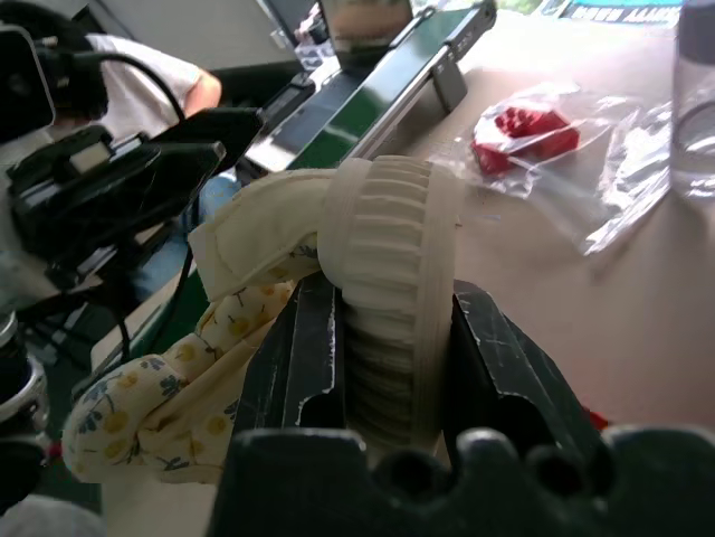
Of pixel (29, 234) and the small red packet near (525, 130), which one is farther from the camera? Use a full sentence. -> Of the small red packet near (525, 130) and pixel (29, 234), the one with the larger depth is the small red packet near (525, 130).
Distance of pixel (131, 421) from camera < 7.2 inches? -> yes
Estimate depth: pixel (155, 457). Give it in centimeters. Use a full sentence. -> The distance from the camera to pixel (155, 457) is 11.8 centimeters.
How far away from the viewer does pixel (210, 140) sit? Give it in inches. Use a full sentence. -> The distance from the camera to pixel (210, 140) is 7.7 inches.
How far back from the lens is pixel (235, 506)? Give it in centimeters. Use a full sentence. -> Pixel (235, 506) lies at roughly 4.9 centimeters from the camera.
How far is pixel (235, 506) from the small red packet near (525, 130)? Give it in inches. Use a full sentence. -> The estimated distance from the small red packet near (525, 130) to pixel (235, 506) is 15.3 inches.
